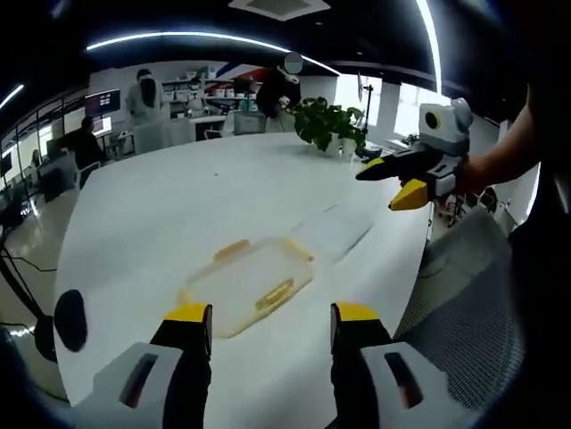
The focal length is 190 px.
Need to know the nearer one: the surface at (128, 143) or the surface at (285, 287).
the surface at (285, 287)
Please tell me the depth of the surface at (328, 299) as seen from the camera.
approx. 23.8 centimeters
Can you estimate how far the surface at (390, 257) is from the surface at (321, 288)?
approx. 16.8 centimeters
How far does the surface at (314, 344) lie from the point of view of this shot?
approx. 18.1 centimeters
